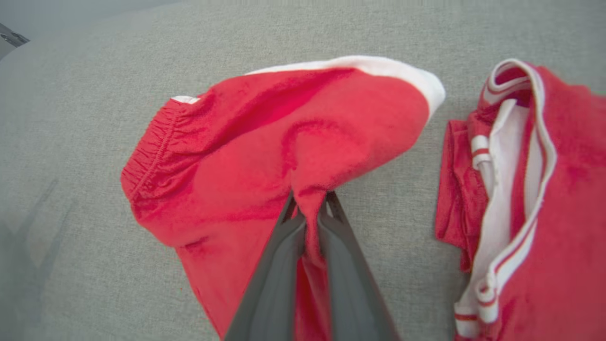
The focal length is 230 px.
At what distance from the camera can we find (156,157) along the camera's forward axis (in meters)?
0.160

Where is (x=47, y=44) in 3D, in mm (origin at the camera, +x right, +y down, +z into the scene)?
(-426, -211, 360)

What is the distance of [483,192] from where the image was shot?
0.137 metres

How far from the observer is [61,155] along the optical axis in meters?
0.250

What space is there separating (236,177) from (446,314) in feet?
0.508

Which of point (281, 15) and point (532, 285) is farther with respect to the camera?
point (281, 15)

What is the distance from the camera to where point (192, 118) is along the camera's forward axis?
16.1 centimetres

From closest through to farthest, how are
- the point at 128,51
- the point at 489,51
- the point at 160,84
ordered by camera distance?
1. the point at 489,51
2. the point at 160,84
3. the point at 128,51

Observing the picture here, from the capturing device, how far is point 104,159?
0.231 meters

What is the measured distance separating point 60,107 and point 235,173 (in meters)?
0.303

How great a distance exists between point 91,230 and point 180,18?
0.873 ft

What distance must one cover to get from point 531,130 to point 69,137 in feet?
1.364

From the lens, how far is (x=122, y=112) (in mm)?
245

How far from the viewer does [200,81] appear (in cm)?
23.3

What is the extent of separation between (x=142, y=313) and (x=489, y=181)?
265 millimetres

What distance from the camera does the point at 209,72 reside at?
9.26 inches

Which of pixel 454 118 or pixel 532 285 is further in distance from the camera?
pixel 454 118

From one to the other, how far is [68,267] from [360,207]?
0.896 feet

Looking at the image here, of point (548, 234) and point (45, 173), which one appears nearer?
point (548, 234)

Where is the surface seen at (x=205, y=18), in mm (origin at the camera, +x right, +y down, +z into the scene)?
(-117, -184, 277)

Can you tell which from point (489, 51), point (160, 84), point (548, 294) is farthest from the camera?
point (160, 84)

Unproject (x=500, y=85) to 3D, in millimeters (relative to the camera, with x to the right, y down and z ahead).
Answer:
(114, -49, 130)

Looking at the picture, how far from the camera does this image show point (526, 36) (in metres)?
0.184
